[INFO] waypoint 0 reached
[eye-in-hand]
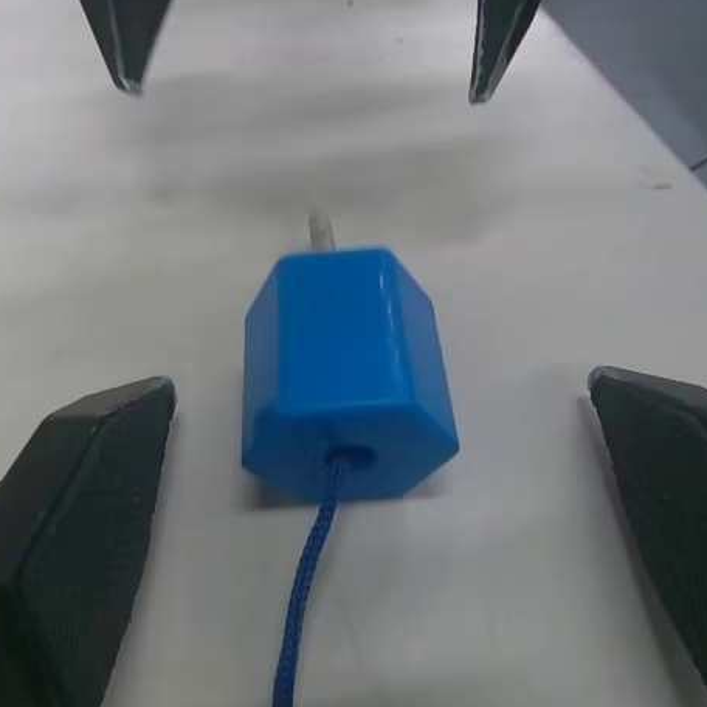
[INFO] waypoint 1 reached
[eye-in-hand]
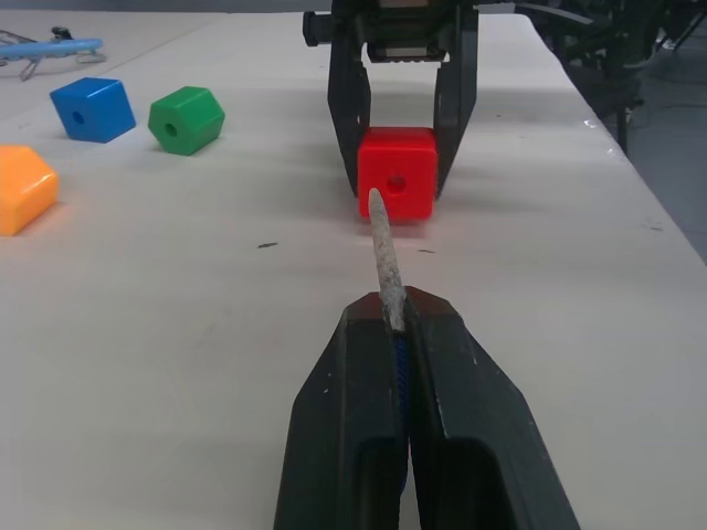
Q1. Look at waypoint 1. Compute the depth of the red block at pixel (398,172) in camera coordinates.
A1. Close to 0.162 m.

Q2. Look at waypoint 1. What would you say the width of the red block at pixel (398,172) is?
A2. I'd put it at 0.030 m.

